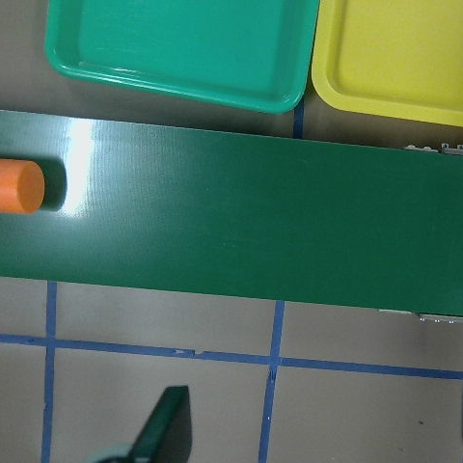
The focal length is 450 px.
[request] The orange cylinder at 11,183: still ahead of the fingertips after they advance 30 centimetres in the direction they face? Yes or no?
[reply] no
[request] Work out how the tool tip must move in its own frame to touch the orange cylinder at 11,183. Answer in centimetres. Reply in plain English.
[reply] In gripper coordinates, the offset from the fingertips to the orange cylinder at 11,183 is 24.5 centimetres to the left, 7.4 centimetres up and 22.1 centimetres forward.
